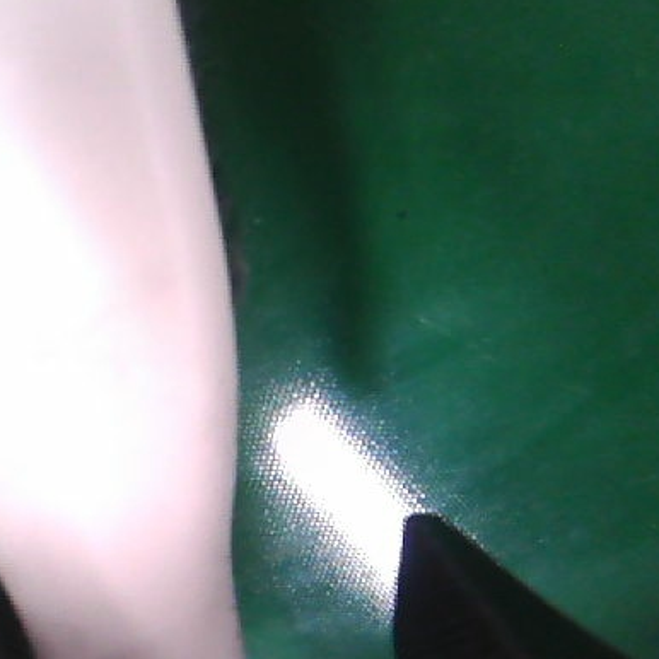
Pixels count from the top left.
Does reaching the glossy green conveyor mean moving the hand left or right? Right, judging by the image.
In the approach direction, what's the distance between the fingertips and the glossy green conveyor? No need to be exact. Looks like 4 cm.
